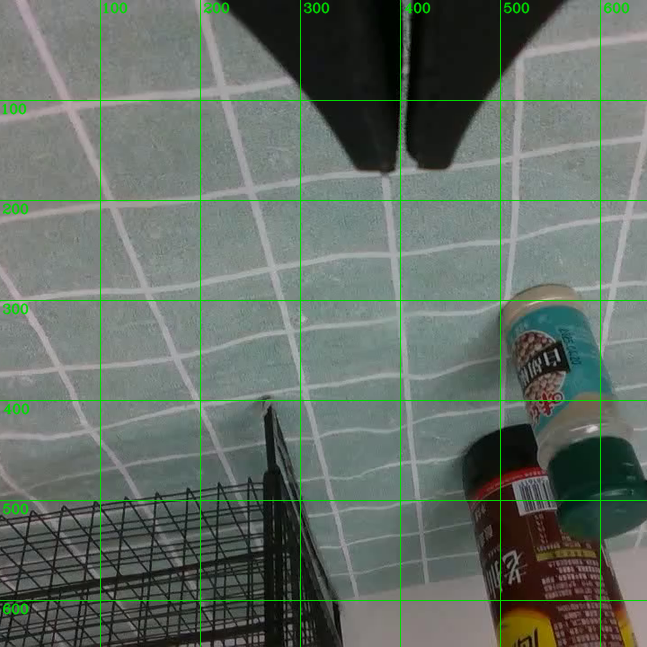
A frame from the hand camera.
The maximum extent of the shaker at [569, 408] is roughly 0.106 m.
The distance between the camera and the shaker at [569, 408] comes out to 0.308 m.
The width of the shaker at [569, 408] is 0.034 m.
